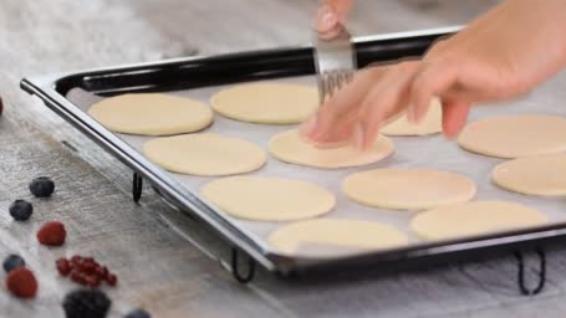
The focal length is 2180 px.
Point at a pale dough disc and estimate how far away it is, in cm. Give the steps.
Position in the image: (335, 236)
Edges: (268, 237), (404, 235)
Span in the image = √((404 − 268)² + (237 − 235)²) = 136 px
Actual span ≈ 7.0 cm
Distance = focal length × actual span / span in the image = 2180 × 7.0 / 136 = 112.2 cm
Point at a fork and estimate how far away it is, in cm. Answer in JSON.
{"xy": [335, 42], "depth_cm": 128.8}
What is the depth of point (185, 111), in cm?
132.2
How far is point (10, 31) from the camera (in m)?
1.584
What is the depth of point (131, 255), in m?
1.144
